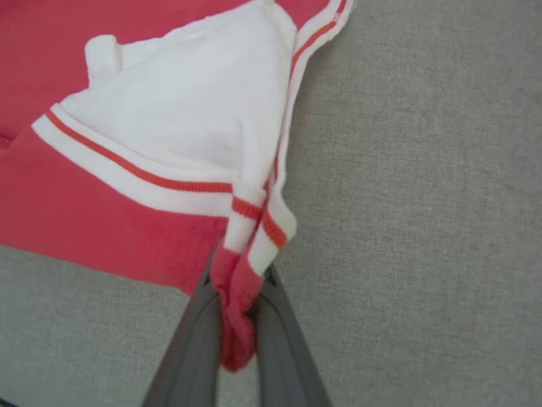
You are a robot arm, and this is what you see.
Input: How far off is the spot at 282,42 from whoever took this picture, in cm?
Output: 12.5
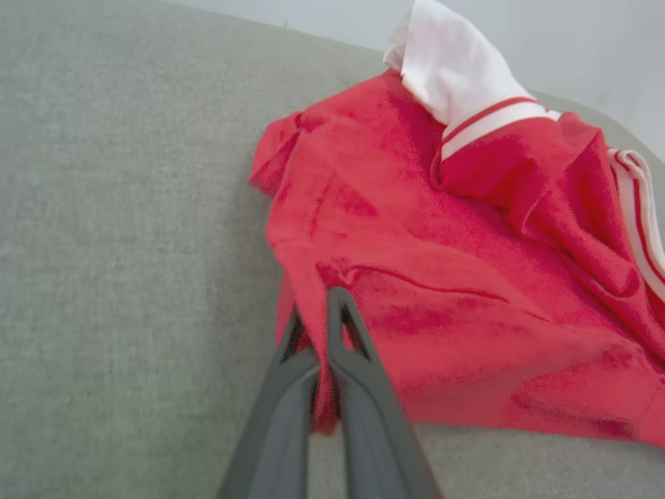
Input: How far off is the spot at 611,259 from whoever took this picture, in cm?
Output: 21.0
